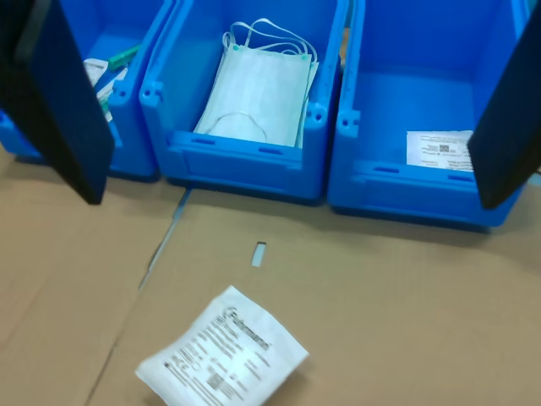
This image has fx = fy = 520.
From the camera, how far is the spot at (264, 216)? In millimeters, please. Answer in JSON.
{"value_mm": 471}
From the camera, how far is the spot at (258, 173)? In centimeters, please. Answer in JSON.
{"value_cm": 45.4}
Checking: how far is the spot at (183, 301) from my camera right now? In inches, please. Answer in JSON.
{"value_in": 15.8}
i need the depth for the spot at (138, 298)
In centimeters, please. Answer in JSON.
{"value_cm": 40.3}
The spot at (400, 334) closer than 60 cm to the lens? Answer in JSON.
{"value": true}
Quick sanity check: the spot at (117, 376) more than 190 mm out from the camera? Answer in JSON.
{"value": true}
